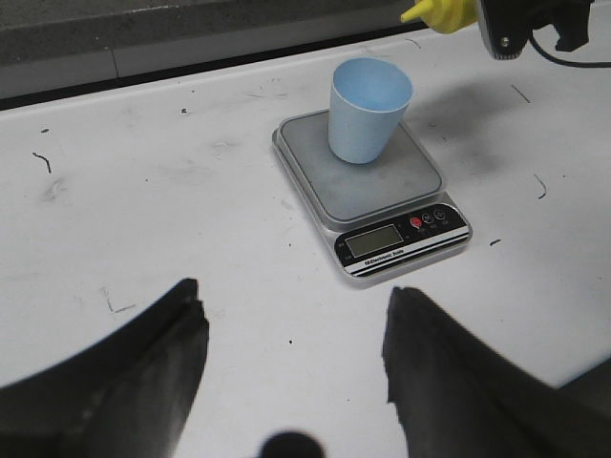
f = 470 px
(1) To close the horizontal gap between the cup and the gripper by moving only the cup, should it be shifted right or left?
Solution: left
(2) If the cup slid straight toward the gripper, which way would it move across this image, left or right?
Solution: left
